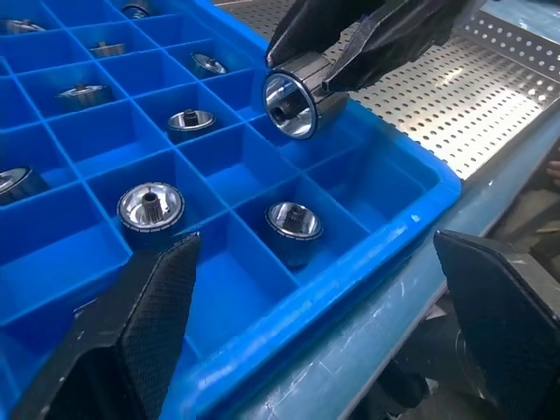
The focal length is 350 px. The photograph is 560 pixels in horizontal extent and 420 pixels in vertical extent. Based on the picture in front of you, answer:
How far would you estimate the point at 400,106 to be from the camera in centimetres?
36.8

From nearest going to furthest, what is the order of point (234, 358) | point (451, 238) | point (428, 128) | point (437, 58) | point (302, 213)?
point (451, 238), point (234, 358), point (302, 213), point (428, 128), point (437, 58)

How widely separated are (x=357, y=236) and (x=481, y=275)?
118 mm

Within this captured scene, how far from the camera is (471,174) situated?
30.3cm

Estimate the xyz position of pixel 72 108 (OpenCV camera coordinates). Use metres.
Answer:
(-0.146, -0.074, 0.238)

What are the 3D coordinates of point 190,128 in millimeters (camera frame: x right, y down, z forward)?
(-62, -58, 235)

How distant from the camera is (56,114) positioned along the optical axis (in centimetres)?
25.0

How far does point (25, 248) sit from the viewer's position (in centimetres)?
18.1

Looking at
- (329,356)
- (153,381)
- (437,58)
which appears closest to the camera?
(153,381)

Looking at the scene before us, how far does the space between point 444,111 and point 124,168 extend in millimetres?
338

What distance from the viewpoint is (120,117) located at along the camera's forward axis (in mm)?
231

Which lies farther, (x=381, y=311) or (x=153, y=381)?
(x=381, y=311)

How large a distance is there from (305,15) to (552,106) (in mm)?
432

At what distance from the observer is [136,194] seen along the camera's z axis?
0.636ft

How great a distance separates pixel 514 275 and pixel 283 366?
12.0 centimetres

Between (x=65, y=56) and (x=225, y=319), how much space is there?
0.255m

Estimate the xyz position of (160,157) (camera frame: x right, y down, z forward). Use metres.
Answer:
(-0.071, -0.033, 0.204)

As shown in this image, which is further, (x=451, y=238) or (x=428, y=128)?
(x=428, y=128)

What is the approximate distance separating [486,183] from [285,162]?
19.9 cm

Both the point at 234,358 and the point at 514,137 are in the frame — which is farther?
the point at 514,137

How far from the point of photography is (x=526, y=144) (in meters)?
0.360

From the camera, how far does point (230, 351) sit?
117 mm

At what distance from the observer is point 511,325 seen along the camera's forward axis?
0.070 metres
